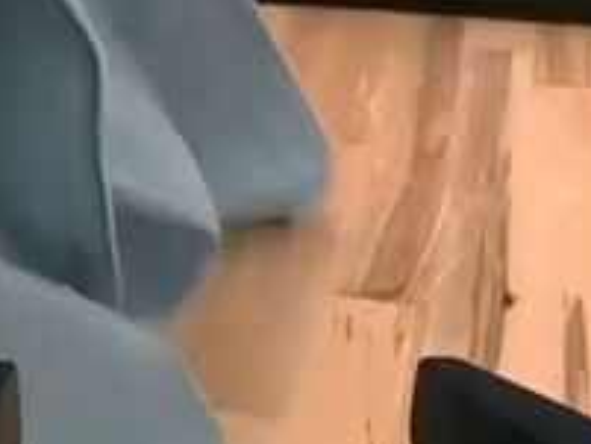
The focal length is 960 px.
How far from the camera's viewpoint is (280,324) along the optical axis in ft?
1.566

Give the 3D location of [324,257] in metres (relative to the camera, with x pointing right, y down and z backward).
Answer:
(0.013, 0.019, -0.524)

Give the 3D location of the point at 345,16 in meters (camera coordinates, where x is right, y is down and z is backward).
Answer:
(0.035, -0.163, -0.781)

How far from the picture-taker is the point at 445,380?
0.340 feet

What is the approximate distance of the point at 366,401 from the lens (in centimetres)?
43.8

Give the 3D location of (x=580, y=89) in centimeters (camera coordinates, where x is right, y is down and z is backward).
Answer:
(18.4, -8.8, -68.1)

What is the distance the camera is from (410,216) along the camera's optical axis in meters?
0.557

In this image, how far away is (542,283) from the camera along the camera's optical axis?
509 millimetres

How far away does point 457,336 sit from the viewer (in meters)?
0.475

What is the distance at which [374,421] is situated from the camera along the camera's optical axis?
428mm

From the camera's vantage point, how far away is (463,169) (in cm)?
59.9

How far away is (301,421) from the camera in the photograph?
42.6cm
